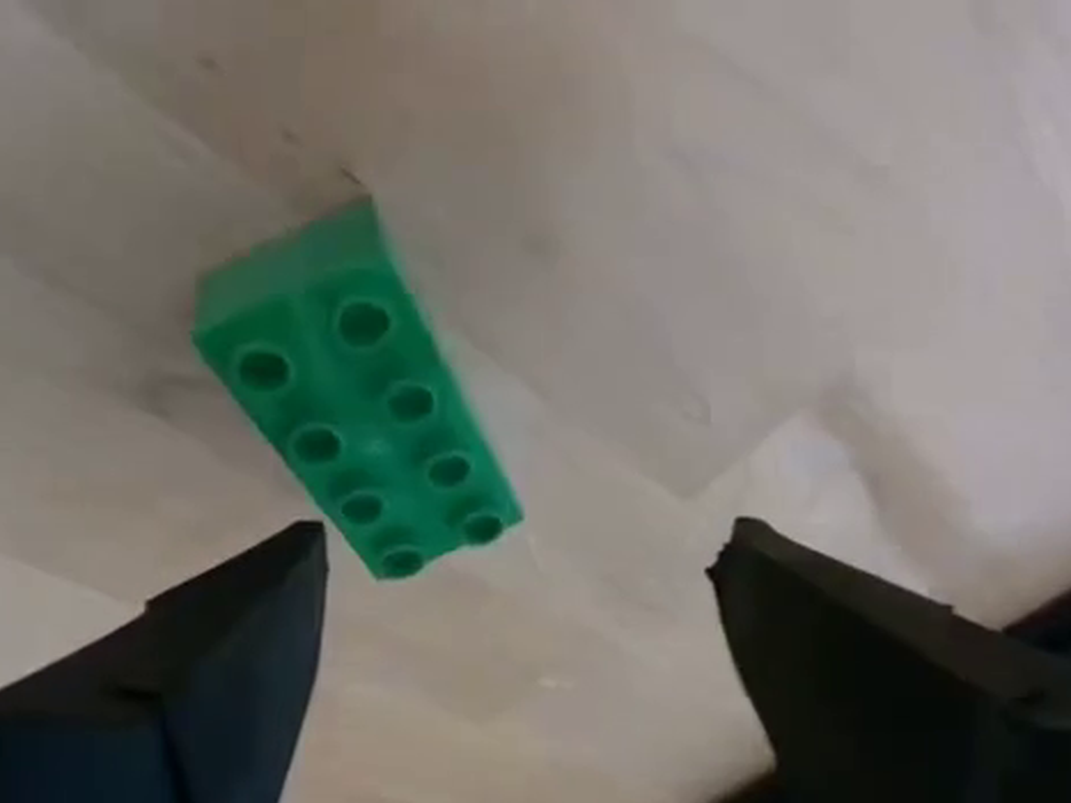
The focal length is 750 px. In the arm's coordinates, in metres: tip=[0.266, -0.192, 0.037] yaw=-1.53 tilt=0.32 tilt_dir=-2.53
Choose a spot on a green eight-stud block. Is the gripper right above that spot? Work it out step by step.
Green eight-stud block: at (361, 425)
Spot straight below the gripper: (470, 386)
Error right in the picture ≈ -0.022 m
Error up in the picture ≈ 0.017 m, after correcting for the viewing angle (in raw pixels, the point is below the landing spot)
Picture right, in the arm's axes = (cos(yaw), sin(yaw)) = (cos(-1.53), sin(-1.53)) = (0.041, -0.999)
Picture up, in the arm's axes = (-sin(yaw), cos(yaw)) = (0.999, 0.041)
Move = error right * picture right + error up * picture up = -0.022 * (0.041, -0.999) + 0.017 * (0.999, 0.041) = (0.016, 0.023) m
New position = tip + move = (0.266, -0.192) + (0.016, 0.023) = (0.282, -0.169) m
Length of the move = sqrt(0.016^2 + 0.023^2) = 0.028 m
Lined up (within 0.02 m)? 0.028 >= 0.02, so no
